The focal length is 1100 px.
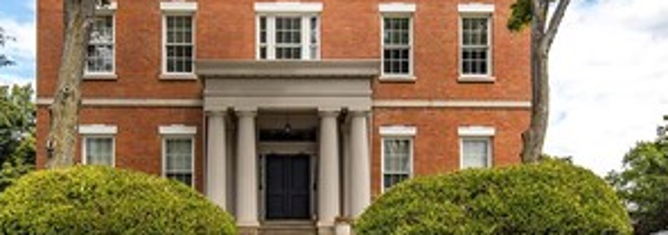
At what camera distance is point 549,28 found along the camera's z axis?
22.5 m

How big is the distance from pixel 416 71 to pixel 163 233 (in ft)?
47.0

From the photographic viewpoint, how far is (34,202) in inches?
700

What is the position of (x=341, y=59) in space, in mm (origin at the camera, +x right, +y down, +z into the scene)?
(205, -1513, 28933)

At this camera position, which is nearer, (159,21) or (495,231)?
(495,231)

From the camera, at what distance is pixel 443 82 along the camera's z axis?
30727 millimetres

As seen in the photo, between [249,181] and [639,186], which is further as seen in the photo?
[639,186]

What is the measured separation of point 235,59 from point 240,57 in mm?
989

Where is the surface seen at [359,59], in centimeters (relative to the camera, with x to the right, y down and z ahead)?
(69, -153, 2923)

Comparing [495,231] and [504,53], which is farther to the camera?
[504,53]

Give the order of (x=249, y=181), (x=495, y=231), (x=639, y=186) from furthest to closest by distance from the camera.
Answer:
(x=639, y=186)
(x=249, y=181)
(x=495, y=231)

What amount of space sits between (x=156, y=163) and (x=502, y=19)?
1037 centimetres

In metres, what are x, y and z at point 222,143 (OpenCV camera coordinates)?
(-2.81, 0.65, 27.66)

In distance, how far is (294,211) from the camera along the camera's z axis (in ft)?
100

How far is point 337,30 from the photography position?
30.5 meters

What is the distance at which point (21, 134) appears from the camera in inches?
2064

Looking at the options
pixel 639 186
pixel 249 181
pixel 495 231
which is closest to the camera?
pixel 495 231

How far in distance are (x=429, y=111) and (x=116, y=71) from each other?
873cm

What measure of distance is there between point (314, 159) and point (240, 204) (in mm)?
3705

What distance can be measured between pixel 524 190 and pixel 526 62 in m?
12.9

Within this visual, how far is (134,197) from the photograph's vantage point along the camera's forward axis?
17955 millimetres

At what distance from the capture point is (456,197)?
1886 centimetres

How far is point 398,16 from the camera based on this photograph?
30831 millimetres
